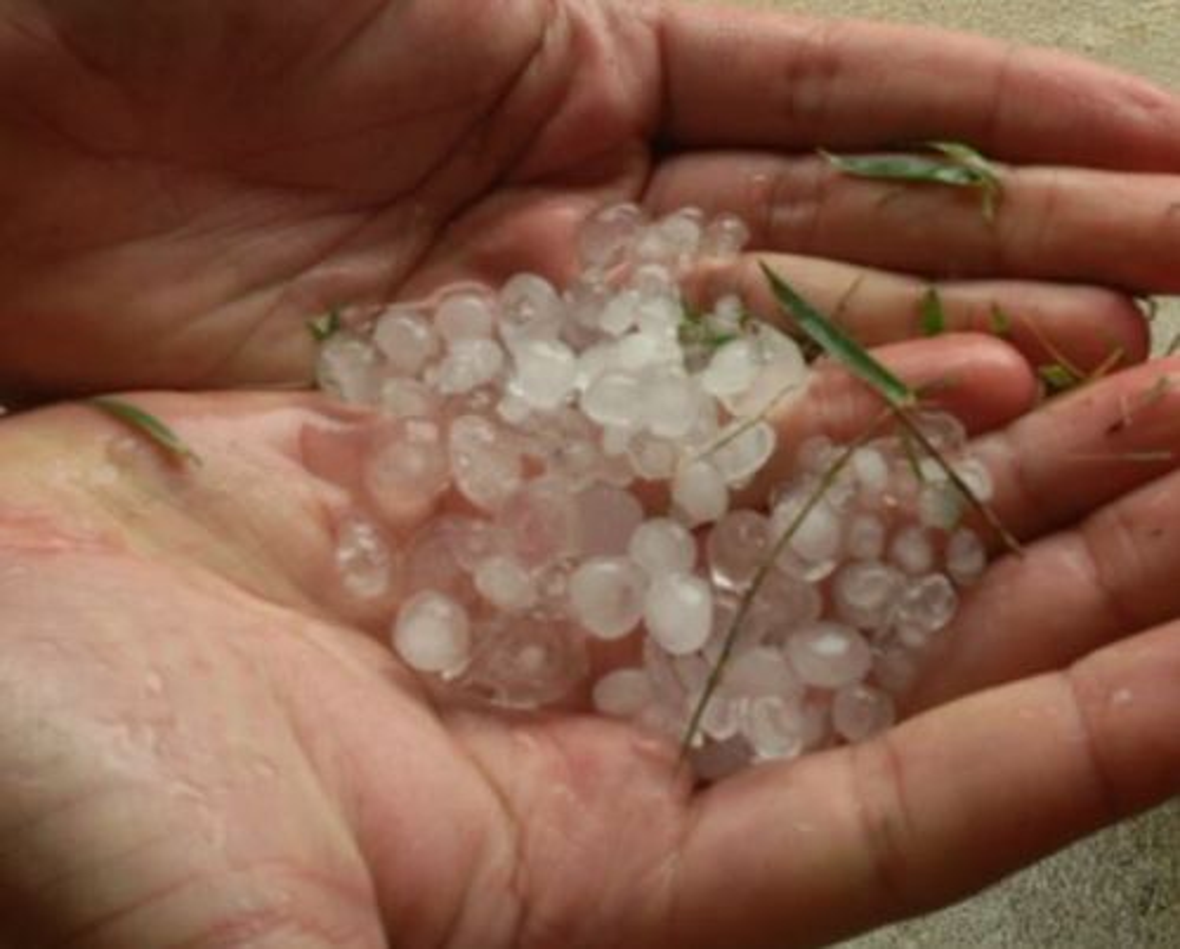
(1) From the camera, how far is the round ice pellet near (x=433, y=633)? I need it in centimeters.
Solution: 30.4 cm.
(2) So how far away from us is the thin leaf near (x=838, y=343) in this picture? I need it in centimeters.
Solution: 32.1 cm.
(3) I need to know if the small ice stone near (x=484, y=461) is closer than 20 cm to the camera. (Y/N)
Solution: N.
(4) Work out how far the pile of hailstones is from the camera's viewpoint. I need it in centimeters.
Solution: 32.1 cm.
(5) Is the point at (x=307, y=258) less than 50 cm out from the lens? (Y/N)
Solution: Y.
